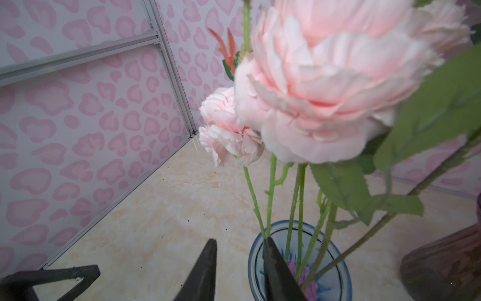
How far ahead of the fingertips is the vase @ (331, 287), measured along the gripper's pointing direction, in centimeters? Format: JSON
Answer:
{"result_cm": 3.2}
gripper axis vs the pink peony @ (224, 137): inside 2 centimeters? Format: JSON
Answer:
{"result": false}
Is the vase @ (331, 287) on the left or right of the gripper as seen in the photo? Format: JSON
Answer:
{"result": "right"}
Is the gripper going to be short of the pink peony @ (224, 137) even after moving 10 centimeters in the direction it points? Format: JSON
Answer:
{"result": false}
